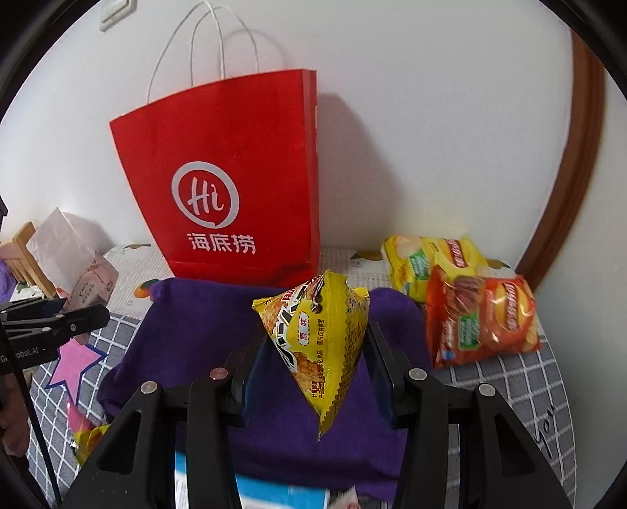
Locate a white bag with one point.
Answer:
(67,251)

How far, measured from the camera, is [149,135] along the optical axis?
6.85 inches

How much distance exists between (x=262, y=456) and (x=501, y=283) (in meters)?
0.333

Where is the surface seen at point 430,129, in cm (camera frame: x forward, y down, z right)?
(26.9, -19.2, 15.6)

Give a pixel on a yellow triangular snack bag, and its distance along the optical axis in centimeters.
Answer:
[318,337], 8.4 centimeters

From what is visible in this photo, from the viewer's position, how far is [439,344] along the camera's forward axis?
0.228m

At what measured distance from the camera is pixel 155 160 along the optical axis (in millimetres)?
195

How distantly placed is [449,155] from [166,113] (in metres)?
0.362

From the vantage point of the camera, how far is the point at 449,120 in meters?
0.255

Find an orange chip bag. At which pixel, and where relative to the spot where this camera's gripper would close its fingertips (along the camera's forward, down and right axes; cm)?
(482, 317), offset (9.8, 2.2, 18.9)

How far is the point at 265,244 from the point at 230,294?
8.2cm

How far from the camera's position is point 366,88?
242 millimetres

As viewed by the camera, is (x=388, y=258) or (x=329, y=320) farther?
(x=388, y=258)

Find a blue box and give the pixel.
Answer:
[274,493]

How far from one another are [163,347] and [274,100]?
0.301 m

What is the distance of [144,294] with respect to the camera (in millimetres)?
328

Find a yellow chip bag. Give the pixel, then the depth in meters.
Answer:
[427, 259], 0.297 meters

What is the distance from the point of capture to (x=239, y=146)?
0.620ft

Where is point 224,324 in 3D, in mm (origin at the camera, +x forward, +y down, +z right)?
(280, 73, -117)

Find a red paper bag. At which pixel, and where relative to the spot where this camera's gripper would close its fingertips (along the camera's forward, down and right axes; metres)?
(235, 188), offset (0.090, -0.113, -0.082)

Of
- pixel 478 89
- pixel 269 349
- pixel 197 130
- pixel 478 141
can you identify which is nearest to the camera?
pixel 269 349

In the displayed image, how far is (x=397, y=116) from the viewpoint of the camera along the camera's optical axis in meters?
0.264

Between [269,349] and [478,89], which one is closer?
[269,349]
